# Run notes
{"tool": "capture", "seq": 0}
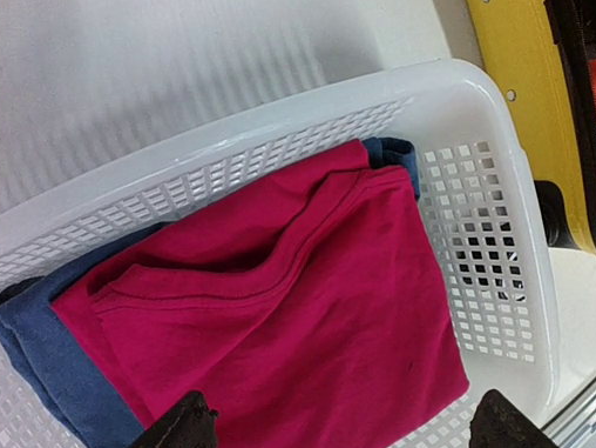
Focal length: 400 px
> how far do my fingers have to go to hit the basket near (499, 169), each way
You'd move 9.1 cm to the right, 1.2 cm up and 15.3 cm forward.
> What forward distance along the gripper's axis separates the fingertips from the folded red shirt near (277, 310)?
Approx. 11.8 cm.
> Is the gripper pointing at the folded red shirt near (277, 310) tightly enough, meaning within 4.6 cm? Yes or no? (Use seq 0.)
no
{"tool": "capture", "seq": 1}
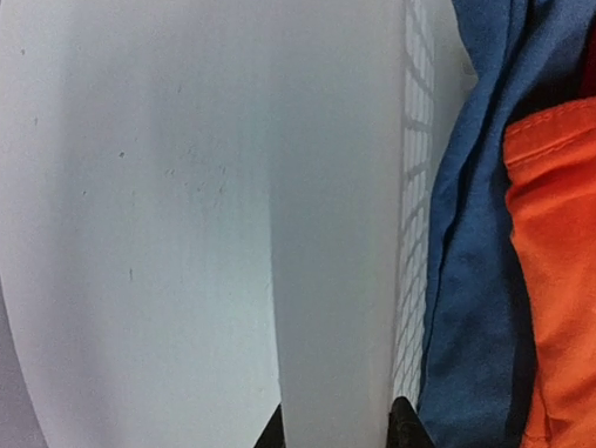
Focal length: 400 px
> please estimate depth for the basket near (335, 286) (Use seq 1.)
That's 5.9 cm.
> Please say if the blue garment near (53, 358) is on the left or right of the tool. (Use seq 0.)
Pretty sure it's left.
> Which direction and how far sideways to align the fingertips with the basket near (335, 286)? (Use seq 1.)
0.1 cm to the left, more or less.
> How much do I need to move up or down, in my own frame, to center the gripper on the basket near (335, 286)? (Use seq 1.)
5.2 cm up in the tool frame.
